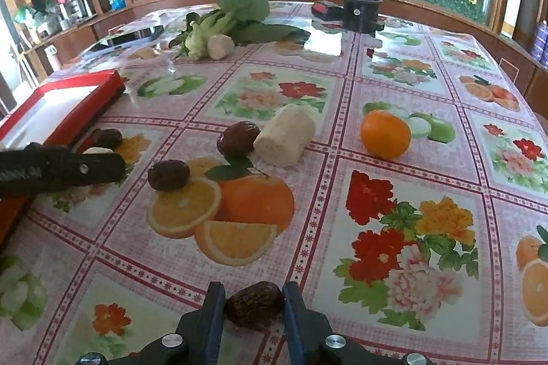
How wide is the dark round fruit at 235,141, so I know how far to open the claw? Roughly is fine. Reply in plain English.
I'd put it at 0.03 metres.
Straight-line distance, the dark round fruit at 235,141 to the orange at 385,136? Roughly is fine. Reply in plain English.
About 0.10 metres apart.
